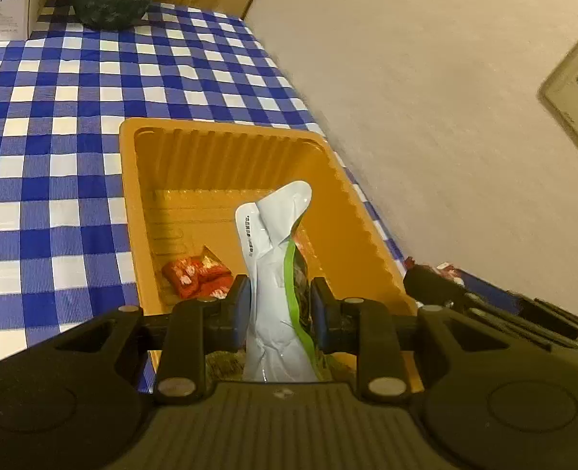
**What's the distance to the red packet at (196, 278) from the camera position (centimetres)?**
27.1

**For my depth test, please say which of the blue-checked tablecloth at (3, 181) and the wall at (460, 85) is the farther object.**
wall

**Is the distance from the camera to the white-and-green pouch at (275, 258) smaller than the distance from the camera to the orange tray at (354, 205)?**
yes

**How far does the camera sit from the point at (404, 137) (centimetres)?**
40.1

**What's the camera's distance to the point at (7, 72) (centimetres)?**
29.5

